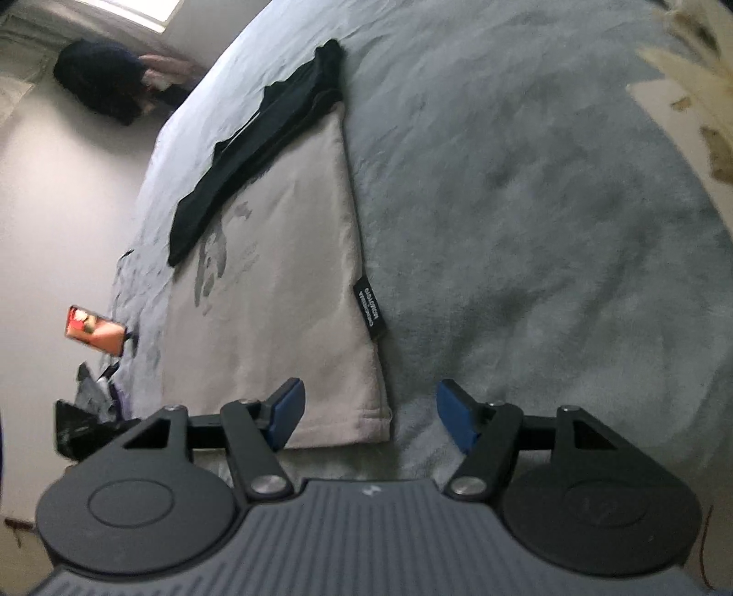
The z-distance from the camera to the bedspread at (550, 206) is 139mm.
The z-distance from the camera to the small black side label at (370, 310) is 198mm.
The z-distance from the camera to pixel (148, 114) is 2086mm.
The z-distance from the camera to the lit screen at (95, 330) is 577mm.
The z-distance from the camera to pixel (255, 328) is 277mm.
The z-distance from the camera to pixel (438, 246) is 178mm.
